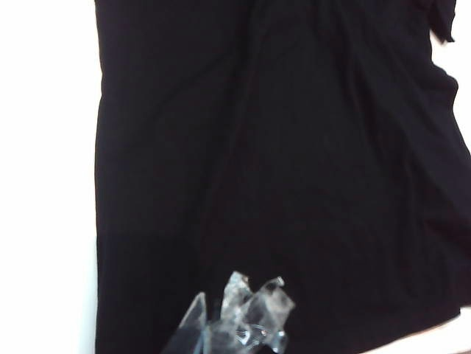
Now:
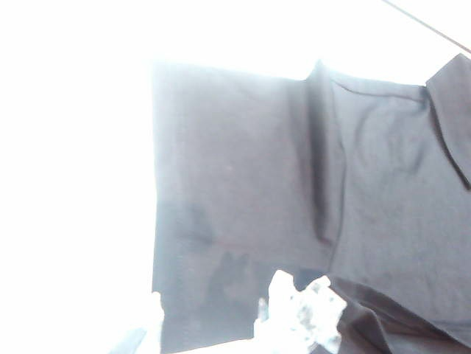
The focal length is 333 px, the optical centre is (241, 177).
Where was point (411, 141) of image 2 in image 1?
out of view
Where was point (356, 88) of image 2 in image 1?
out of view
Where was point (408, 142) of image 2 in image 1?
out of view
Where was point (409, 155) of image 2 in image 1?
out of view
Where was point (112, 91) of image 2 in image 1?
out of view
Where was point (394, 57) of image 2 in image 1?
out of view
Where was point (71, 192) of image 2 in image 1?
out of view
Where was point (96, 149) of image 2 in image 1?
out of view
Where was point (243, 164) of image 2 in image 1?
out of view
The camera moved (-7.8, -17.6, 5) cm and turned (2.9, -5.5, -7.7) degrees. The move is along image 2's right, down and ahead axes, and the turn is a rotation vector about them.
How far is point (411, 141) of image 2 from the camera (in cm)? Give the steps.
Same point in image 1: out of view, so can't triangulate
Depth by eye ≈ 32.2 cm
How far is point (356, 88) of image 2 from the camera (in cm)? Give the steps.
Same point in image 1: out of view, so can't triangulate
Depth by eye ≈ 31.0 cm
